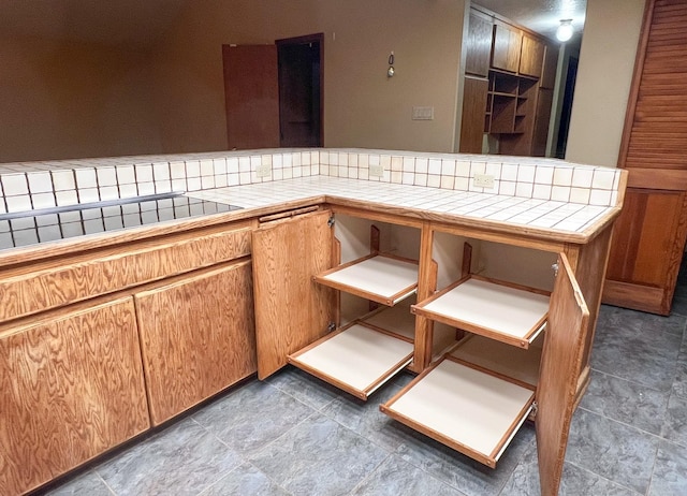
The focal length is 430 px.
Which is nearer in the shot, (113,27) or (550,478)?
(550,478)

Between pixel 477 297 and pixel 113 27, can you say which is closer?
pixel 477 297

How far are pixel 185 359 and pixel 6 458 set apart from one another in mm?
544

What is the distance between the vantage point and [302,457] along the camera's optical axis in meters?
1.48

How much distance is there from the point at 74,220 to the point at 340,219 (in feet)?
3.46

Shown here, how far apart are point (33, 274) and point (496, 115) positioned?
499cm

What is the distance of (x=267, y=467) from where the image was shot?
4.70 ft

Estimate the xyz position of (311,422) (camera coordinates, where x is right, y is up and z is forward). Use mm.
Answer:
(-123, -675, 1652)

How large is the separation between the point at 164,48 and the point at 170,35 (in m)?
0.20

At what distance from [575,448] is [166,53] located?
5.68 m

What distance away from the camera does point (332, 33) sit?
3814 millimetres

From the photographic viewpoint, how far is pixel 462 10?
3.12 m

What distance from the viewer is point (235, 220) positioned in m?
1.62

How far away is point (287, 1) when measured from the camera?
158 inches

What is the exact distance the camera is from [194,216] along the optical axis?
59.9 inches

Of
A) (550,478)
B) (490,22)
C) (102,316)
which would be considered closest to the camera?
(550,478)

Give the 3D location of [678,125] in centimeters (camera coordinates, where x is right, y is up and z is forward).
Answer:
(186, 68, 237)

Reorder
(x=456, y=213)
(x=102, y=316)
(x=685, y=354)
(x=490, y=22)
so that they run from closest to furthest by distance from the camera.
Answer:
(x=102, y=316)
(x=456, y=213)
(x=685, y=354)
(x=490, y=22)

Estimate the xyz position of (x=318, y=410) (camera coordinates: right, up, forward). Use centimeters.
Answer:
(-10, -66, 172)

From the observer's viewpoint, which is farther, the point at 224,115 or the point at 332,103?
the point at 224,115

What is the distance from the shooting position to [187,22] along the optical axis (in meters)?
4.89

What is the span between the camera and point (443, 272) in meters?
1.78

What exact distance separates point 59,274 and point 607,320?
2.74 metres
